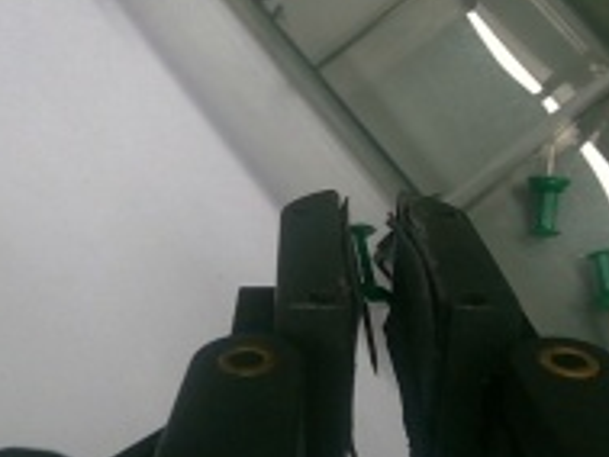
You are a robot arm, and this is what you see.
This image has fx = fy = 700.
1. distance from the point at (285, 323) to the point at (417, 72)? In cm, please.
Around 10.7 cm.
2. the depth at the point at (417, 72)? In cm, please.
About 16.6 cm from the camera.
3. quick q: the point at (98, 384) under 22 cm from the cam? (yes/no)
yes
